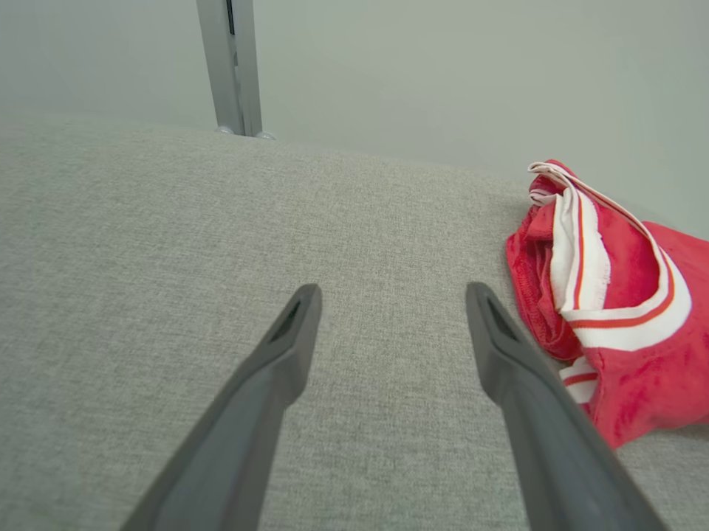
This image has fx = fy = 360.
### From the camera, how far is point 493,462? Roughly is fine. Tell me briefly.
About 135 millimetres.

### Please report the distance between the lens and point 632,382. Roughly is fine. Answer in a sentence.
It's 140 millimetres away.

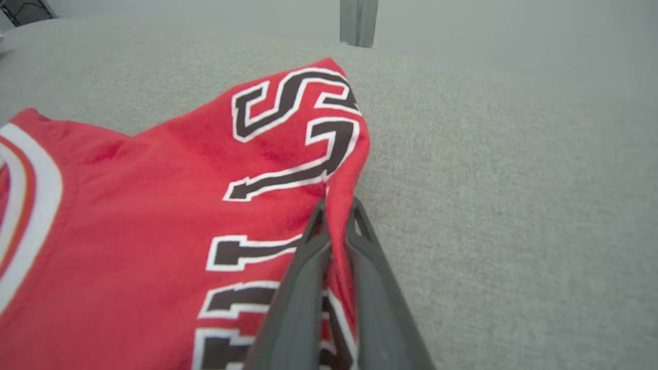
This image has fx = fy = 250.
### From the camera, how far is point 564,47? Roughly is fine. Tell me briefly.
About 427 millimetres.

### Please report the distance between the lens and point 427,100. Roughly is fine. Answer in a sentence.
It's 200 millimetres away.

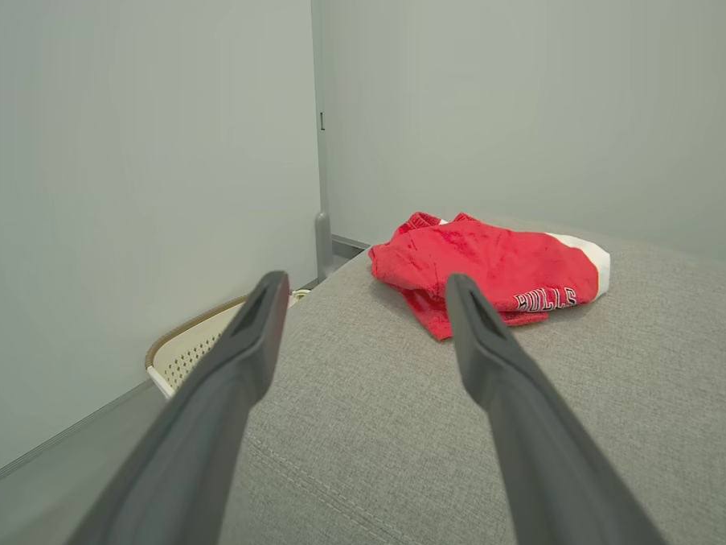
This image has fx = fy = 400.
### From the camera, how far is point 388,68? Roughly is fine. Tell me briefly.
About 879 millimetres.

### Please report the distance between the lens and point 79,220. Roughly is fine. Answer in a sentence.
It's 496 millimetres away.

